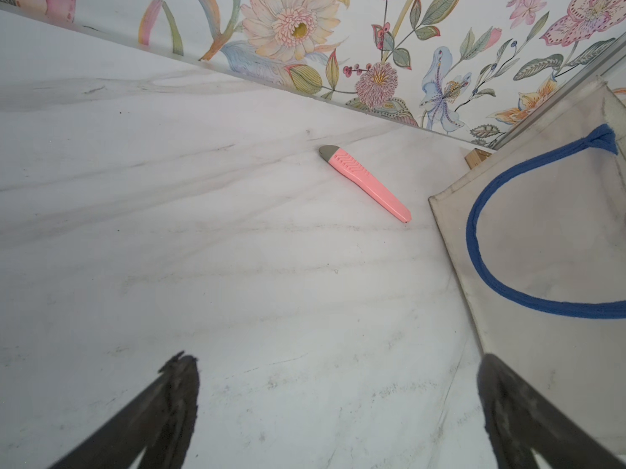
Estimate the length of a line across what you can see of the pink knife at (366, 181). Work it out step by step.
Real size ≈ 15.6 cm
Endpoints: (323, 145), (410, 219)
Size in the image = √((410 − 323)² + (219 − 145)²) = 114 px
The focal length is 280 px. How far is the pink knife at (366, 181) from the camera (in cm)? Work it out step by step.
Distance from the camera = focal length × real size / size in the image = 280 × 15.6 / 114 = 38.3 cm
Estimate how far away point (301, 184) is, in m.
0.346
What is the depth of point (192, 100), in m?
0.332
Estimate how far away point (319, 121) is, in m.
0.433
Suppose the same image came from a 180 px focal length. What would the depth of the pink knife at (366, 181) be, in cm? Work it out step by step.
Distance from the camera = focal length × real size / size in the image = 180 × 15.6 / 114 = 24.6 cm
